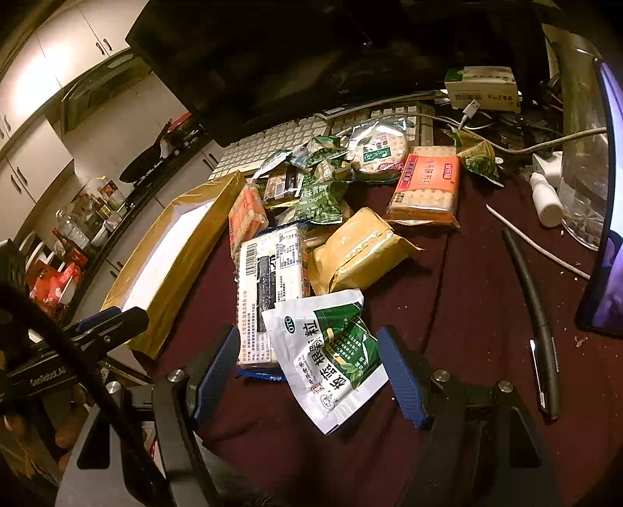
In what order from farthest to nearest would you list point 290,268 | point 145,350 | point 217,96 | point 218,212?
1. point 217,96
2. point 218,212
3. point 145,350
4. point 290,268

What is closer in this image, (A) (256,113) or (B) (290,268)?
(B) (290,268)

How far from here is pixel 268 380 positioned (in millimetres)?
151

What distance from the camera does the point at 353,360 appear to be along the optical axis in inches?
4.66

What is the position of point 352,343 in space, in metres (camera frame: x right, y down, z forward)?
(0.024, 0.043, 0.125)

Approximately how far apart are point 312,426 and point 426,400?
0.279ft

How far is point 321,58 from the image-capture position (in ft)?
0.88

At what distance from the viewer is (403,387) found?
74mm

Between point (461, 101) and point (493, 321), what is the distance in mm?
259

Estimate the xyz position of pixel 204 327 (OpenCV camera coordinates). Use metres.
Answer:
(-0.102, 0.063, 0.215)

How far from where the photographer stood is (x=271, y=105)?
1.230 ft

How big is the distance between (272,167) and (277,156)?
0.68 inches

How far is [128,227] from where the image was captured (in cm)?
83.7

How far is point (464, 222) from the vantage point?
15.5 centimetres

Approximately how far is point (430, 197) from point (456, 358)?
11.9cm

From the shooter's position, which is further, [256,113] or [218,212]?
[256,113]

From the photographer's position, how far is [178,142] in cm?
120.9

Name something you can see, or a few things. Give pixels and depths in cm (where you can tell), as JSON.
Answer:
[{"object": "barcode label", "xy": [251, 260], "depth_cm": 18.1}, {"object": "yellow wrapped pack", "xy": [358, 249], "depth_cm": 15.2}, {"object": "small white bottle", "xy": [547, 199]}, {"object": "black pen", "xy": [537, 323]}]
